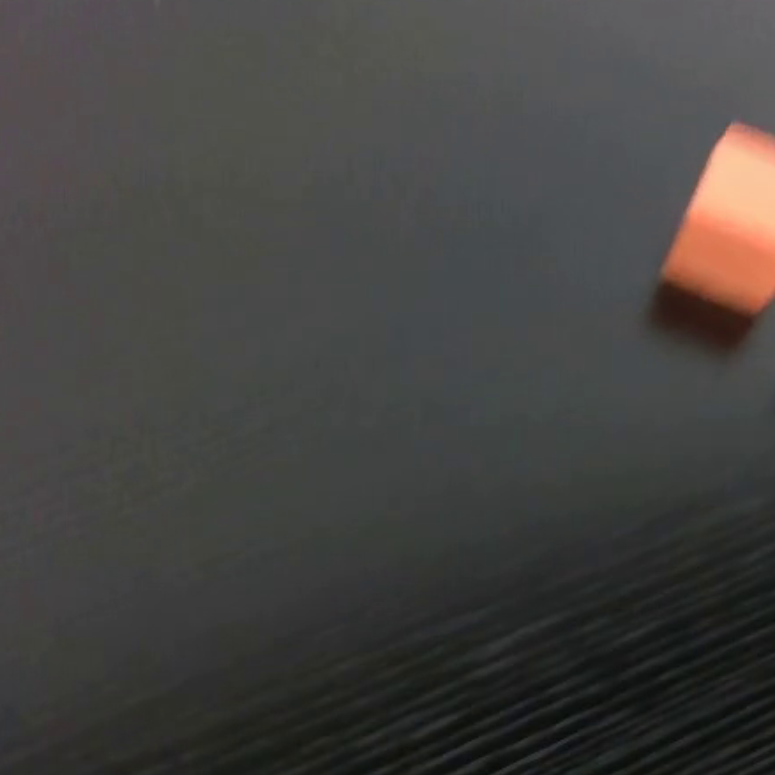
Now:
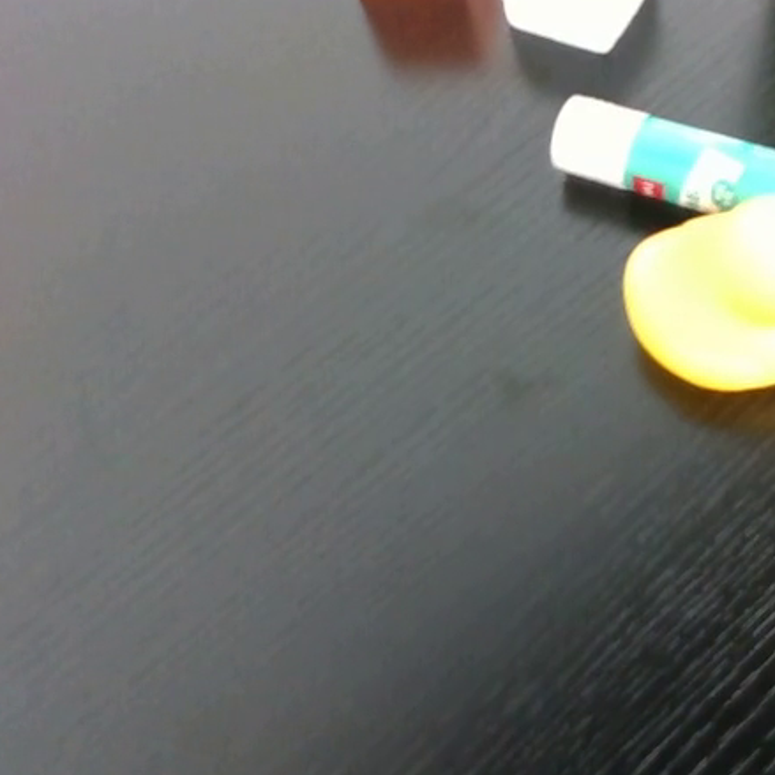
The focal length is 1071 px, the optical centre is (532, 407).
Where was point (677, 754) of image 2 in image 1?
out of view
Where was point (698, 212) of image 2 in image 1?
out of view
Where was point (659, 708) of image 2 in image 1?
out of view
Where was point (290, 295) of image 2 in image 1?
[550, 564]
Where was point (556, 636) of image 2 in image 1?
out of view
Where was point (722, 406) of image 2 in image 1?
out of view
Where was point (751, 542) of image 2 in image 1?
out of view
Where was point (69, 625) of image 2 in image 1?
out of view
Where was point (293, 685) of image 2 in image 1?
out of view
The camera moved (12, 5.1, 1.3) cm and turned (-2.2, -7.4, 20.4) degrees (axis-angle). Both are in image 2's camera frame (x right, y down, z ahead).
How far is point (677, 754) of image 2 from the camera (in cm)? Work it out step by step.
In image 1: out of view, so can't triangulate
Depth by eye ≈ 21.4 cm
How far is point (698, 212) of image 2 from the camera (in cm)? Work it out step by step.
In image 1: out of view, so can't triangulate
Depth by eye ≈ 27.6 cm
